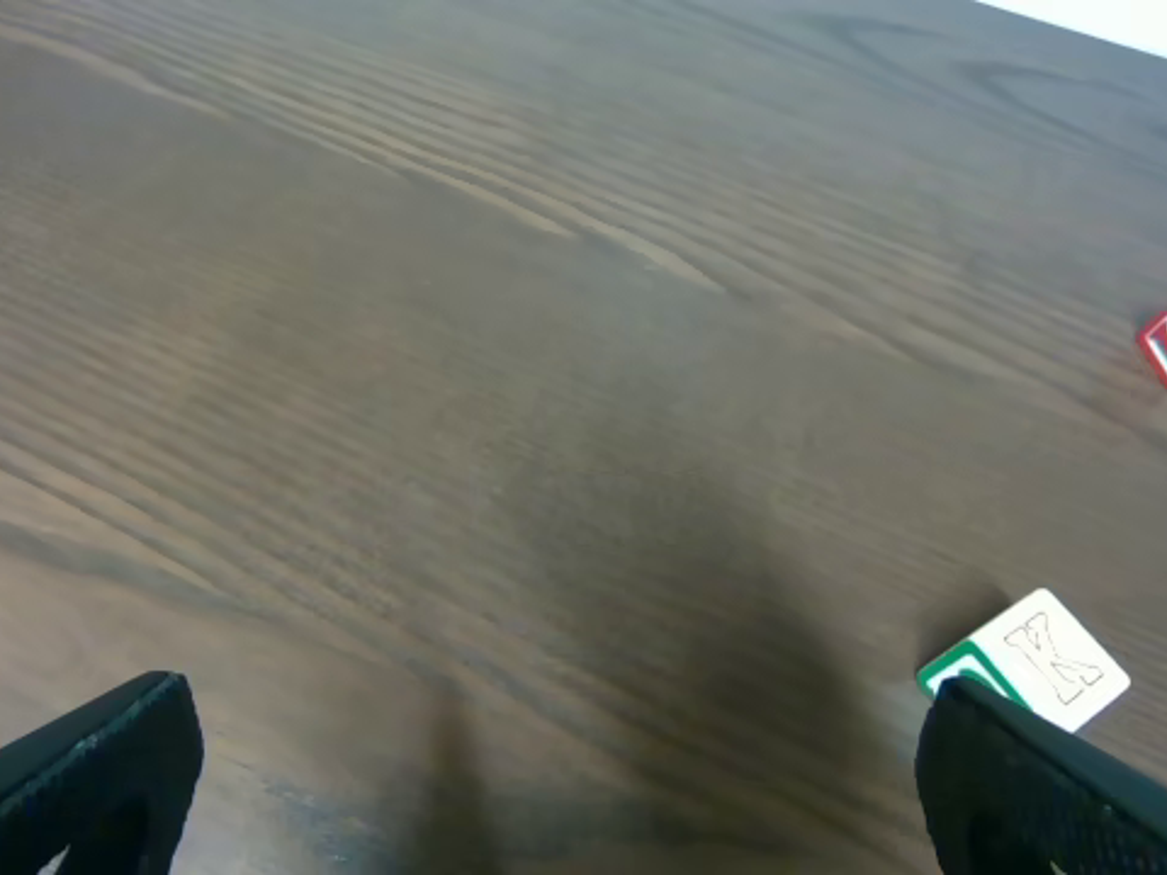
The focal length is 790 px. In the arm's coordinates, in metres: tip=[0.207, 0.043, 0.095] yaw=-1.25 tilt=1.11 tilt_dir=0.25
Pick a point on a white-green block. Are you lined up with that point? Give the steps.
White-green block: at (1039, 662)
Where the gripper would land if it went straight down: (482, 862)
Gap right in the image ≈ 0.132 m
Gap up in the image ≈ 0.043 m
Image right, in the arm's axes = (cos(yaw), sin(yaw)) = (cos(-1.25), sin(-1.25)) = (0.315, -0.949)
Image up, in the arm's axes = (-sin(yaw), cos(yaw)) = (0.949, 0.315)
Move = gap right × image right + gap up × image up = 0.132 × (0.315, -0.949) + 0.043 × (0.949, 0.315) = (0.082, -0.112) m
Target = tip + move = (0.207, 0.043) + (0.082, -0.112) = (0.289, -0.069) m
Length of the move = √(0.082² + (-0.112)²) = 0.139 m
Lined up (within 0.02 m)? 0.139 ≥ 0.02, so no
